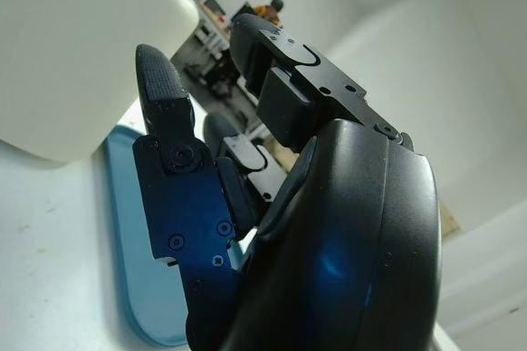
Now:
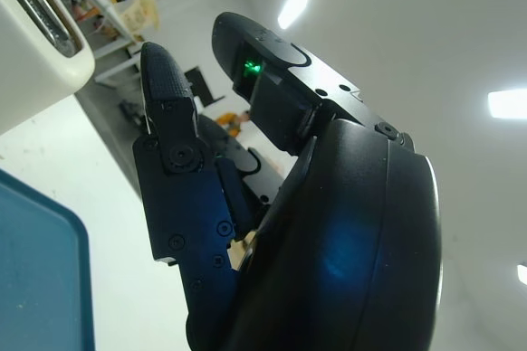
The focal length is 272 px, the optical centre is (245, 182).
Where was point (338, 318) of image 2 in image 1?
on the gripper
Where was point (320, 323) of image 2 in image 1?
on the gripper
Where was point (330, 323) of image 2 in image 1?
on the gripper
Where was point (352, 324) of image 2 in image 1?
on the gripper
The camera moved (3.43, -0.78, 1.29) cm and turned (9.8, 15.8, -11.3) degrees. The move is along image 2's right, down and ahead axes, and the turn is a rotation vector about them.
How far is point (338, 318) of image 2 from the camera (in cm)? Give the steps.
Match in image 1: it moves with the camera, so can't triangulate
Depth by eye: about 5.2 cm
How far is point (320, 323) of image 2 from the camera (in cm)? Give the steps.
Match in image 1: it moves with the camera, so can't triangulate
Depth by eye: about 5.1 cm
